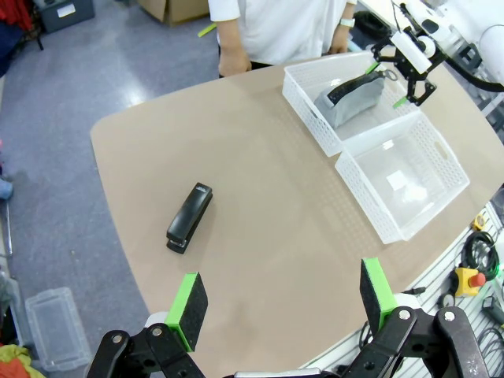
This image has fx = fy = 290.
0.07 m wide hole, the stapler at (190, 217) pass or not Yes.
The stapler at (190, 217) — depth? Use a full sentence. The range from the camera to the stapler at (190, 217) is 43.4 cm.
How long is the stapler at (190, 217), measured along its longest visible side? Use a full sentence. The longest side of the stapler at (190, 217) is approximately 12.0 cm.
